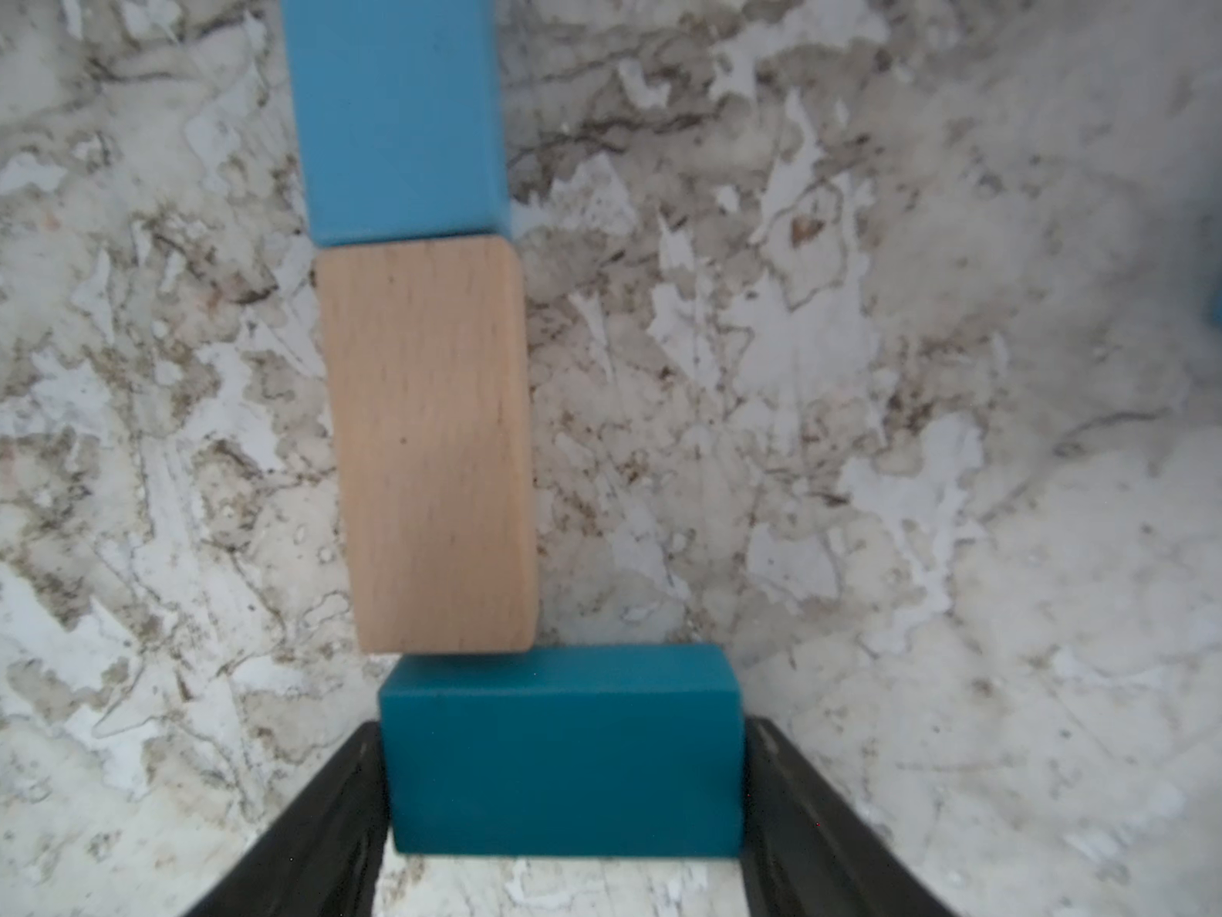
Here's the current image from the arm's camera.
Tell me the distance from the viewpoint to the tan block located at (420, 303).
It's roughly 76 millimetres from the lens.
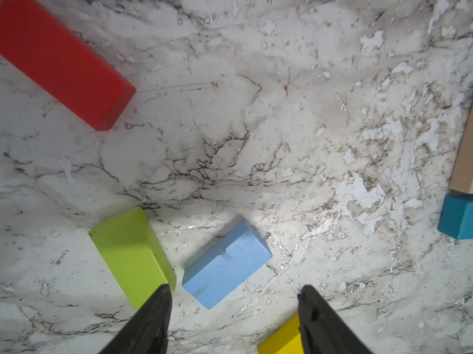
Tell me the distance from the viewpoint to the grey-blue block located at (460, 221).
It's roughly 150 millimetres from the lens.
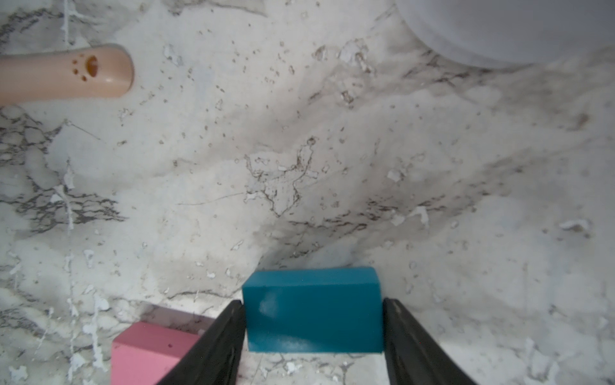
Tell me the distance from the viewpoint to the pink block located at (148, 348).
It's roughly 105 millimetres from the lens.
